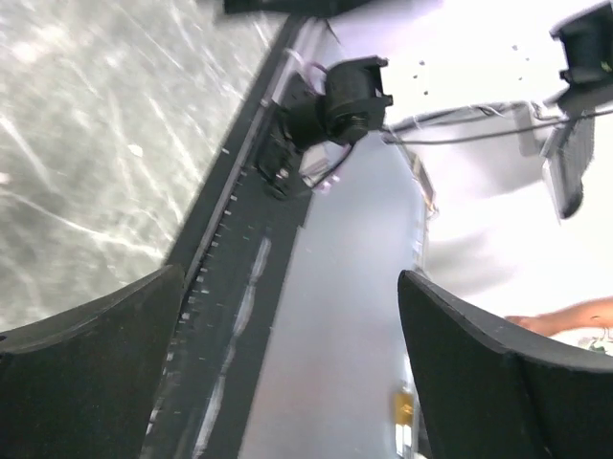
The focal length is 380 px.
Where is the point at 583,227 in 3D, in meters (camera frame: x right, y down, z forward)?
(0.872, -0.015, 1.160)

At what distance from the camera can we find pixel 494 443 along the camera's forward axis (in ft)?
0.241

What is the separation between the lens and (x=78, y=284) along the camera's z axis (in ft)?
0.917

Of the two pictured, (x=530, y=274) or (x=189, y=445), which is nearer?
(x=189, y=445)

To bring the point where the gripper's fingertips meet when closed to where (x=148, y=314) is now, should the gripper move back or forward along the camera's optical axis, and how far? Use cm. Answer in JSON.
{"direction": "back", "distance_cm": 3.4}

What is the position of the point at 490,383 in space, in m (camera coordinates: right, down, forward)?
(0.036, 0.030, 0.073)

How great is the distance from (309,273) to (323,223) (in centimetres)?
8.8

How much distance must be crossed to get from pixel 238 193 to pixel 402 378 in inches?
19.56

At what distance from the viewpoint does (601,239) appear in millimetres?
1194

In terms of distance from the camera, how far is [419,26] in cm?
65.4

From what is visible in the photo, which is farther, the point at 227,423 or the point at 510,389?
the point at 227,423

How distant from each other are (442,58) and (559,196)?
0.474 meters

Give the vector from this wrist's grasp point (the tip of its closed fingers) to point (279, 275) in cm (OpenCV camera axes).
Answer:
(-2.6, 3.6, 31.1)

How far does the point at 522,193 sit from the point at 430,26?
63.3 cm

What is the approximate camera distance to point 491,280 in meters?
1.477

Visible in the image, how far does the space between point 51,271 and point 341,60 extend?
2.040ft

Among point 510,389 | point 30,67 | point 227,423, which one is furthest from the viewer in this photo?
point 227,423

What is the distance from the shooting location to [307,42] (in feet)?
2.032

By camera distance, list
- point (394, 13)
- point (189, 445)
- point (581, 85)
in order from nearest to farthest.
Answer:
point (189, 445) < point (581, 85) < point (394, 13)

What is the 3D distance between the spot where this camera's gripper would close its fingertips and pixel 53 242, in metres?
0.215

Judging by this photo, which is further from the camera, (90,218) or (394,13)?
(394,13)

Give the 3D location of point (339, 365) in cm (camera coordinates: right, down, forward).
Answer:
(4.9, 19.2, 53.6)

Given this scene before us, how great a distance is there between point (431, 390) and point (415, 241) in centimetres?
80.1

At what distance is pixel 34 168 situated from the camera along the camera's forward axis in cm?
26.8

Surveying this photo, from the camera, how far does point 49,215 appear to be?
0.271 metres

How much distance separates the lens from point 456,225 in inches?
48.43

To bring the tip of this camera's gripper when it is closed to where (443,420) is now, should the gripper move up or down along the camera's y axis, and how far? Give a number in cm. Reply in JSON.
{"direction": "down", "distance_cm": 3.2}
